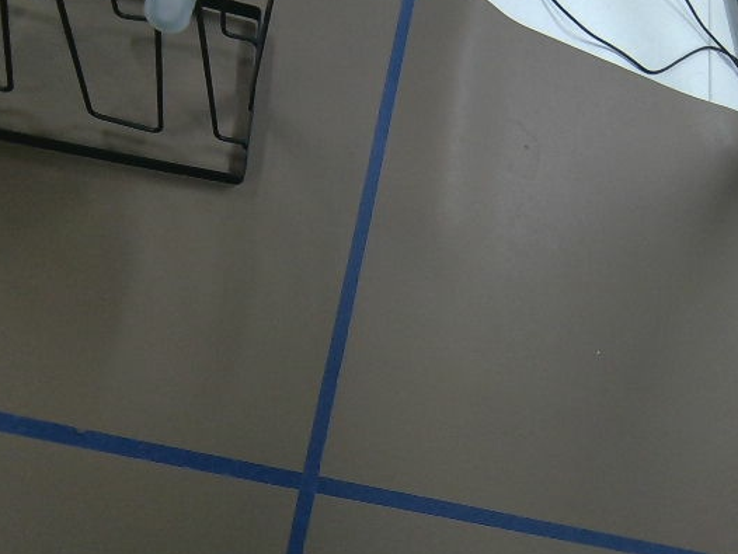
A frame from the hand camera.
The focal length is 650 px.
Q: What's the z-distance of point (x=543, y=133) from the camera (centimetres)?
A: 53.1 centimetres from the camera.
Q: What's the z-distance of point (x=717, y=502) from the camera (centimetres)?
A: 48.7 centimetres from the camera.
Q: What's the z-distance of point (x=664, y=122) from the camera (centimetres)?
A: 57.6 centimetres from the camera.
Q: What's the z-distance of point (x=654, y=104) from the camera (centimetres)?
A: 57.9 centimetres from the camera.
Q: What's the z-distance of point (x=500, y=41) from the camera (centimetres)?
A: 54.1 centimetres from the camera.
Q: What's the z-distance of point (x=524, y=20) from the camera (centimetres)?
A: 70.4 centimetres from the camera.
